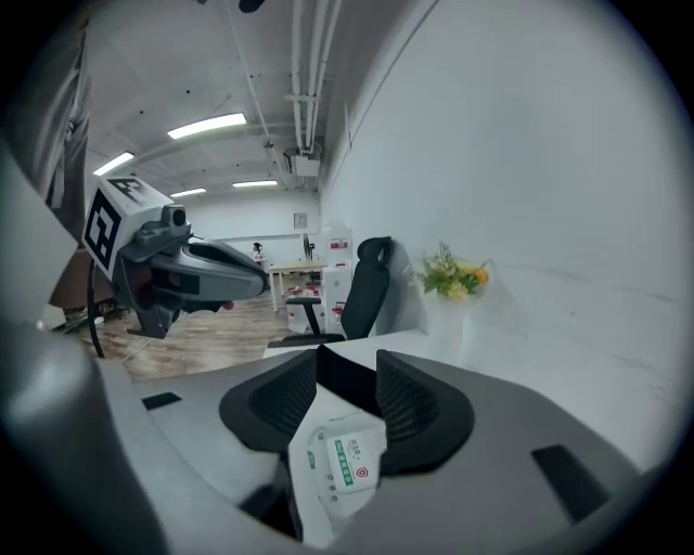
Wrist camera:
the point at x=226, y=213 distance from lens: 4.499 m
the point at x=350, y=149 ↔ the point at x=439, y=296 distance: 1.673 m
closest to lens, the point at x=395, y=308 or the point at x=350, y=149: the point at x=395, y=308
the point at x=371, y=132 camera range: 0.927 m
